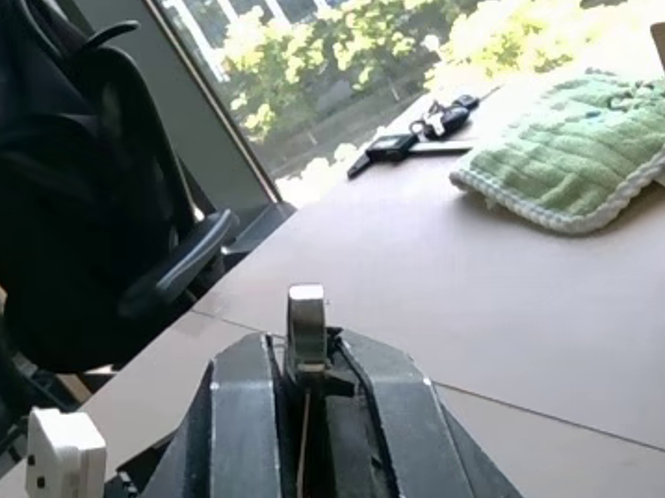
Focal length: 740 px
Query: is the black jacket @ (36, 158) closer than 2 meters to the camera
Result: Yes
Query: Which one is farther, camera-wise: the surface at (389, 355) or the surface at (127, 235)?
Result: The surface at (127, 235)
Query: From the camera, how far is the surface at (615, 144), in m? No need to be exact.
Result: 0.51 meters
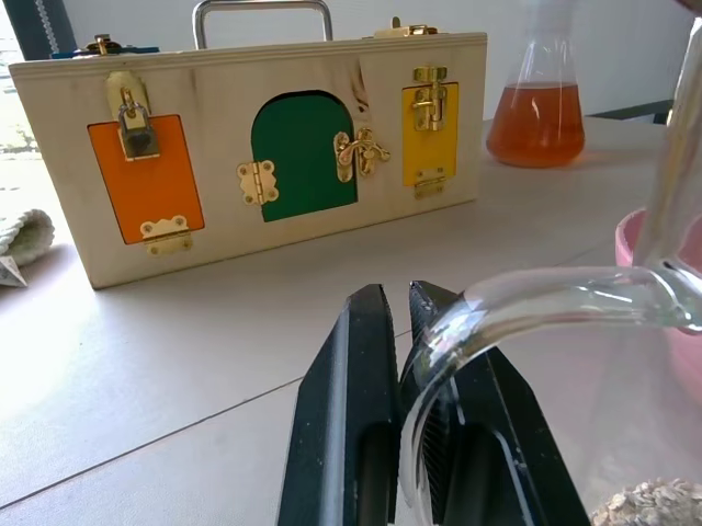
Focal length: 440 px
Query: is the surface at (372, 312) closer than 0.05 meters to the camera
Result: No
Query: Which one is farther, camera-wise: the surface at (513, 397) or the surface at (221, 70)?
Result: The surface at (221, 70)
Query: From the camera, how far is the surface at (396, 155), in m? No need to be exact.
Result: 0.32 meters
